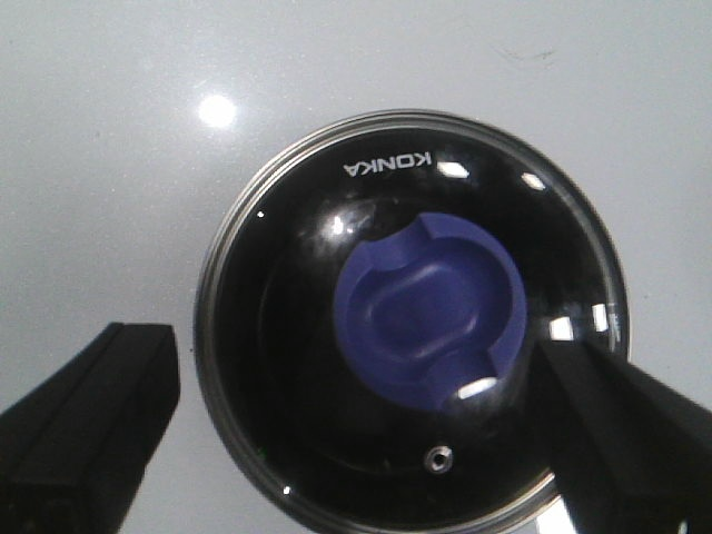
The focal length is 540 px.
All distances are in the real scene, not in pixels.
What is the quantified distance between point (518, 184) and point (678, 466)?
0.537 ft

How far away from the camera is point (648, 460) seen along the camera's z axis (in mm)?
75

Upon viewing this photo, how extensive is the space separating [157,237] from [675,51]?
332mm

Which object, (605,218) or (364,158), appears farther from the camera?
(605,218)

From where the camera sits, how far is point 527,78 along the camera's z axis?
334 millimetres

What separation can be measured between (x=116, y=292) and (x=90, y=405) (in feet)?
0.82

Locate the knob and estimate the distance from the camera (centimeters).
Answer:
(433,315), 17.4 centimeters

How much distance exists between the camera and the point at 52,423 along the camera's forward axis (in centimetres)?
7.7

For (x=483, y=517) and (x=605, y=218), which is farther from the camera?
(x=605, y=218)

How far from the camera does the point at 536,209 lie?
0.22m

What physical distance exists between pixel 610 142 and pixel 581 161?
21 mm

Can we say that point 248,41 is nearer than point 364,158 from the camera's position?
No

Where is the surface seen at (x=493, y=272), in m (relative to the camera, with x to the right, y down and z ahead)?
(0.043, 0.009, 0.173)

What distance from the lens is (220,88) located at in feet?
1.09

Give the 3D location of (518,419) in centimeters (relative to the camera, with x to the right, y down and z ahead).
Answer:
(6.0, 6.6, 20.4)

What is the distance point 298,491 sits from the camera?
0.21 m

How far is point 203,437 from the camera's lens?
295mm

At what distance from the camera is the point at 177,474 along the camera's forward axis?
292 millimetres
